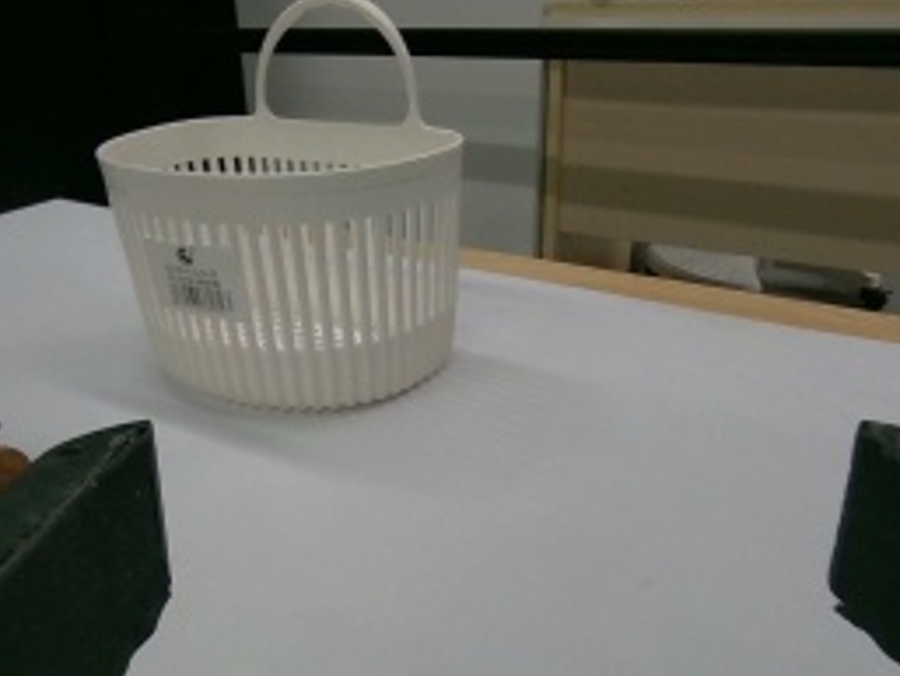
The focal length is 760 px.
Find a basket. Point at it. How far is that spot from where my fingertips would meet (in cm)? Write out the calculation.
Where the fingertips would meet: at (488, 450), depth ≈ 11.2 cm
Basket: at (288, 218), depth ≈ 27.4 cm
Ahead = object depth - fingertip depth = 27.4 - 11.2 = 16.2 cm
Right of the fingertips ≈ -5.9 cm
Down from the fingertips ≈ -7.4 cm
Distance = sqrt(ahead^2 + right^2 + down^2) = sqrt(16.2^2 + (-5.9)^2 + (-7.4)^2) = 18.8 cm
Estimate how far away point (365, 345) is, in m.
0.308
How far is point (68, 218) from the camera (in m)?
0.610
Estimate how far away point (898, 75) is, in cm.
113.0
